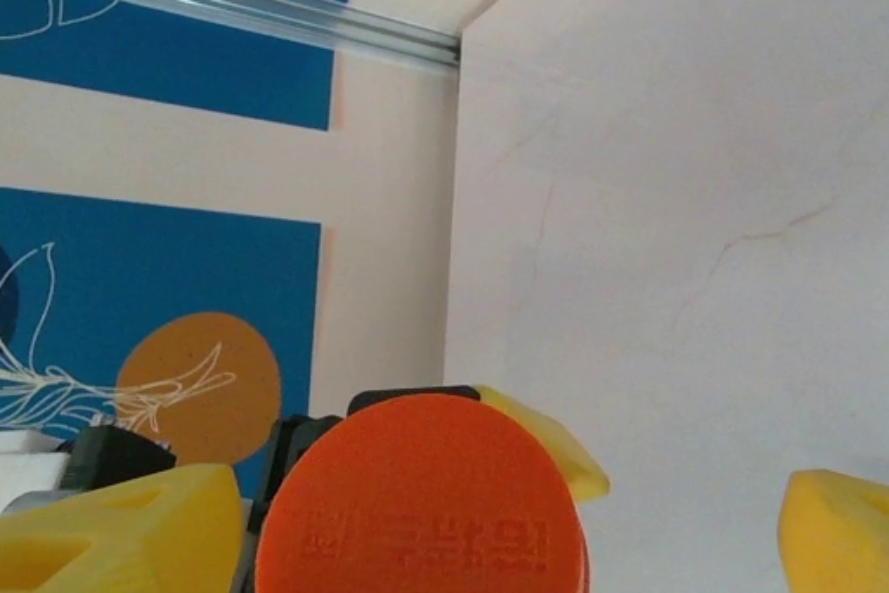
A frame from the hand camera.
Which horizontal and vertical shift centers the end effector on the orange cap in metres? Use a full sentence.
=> Relative to where the gripper currently aims, the orange cap lies 0.01 metres left and 0.00 metres down.
